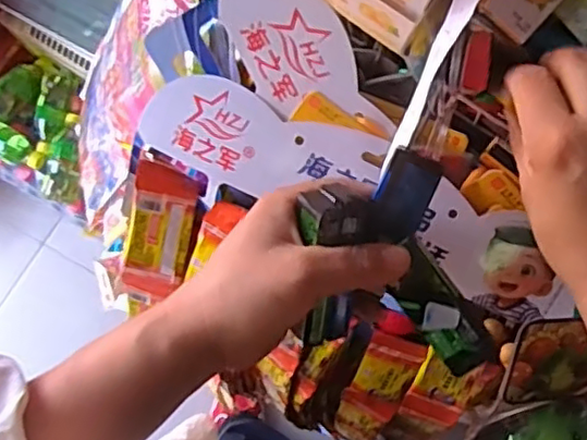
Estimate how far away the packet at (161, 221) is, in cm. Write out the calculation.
Endpoints: (169, 164), (153, 299)
Actual size ≈ 9.3 cm
Size in pixels = √((169 - 153)² + (299 - 164)²) = 136 px
Focal length ≈ 660 px
Distance from the camera = focal length × actual size / size in pixels = 660 × 9.3 / 136 = 45.1 cm
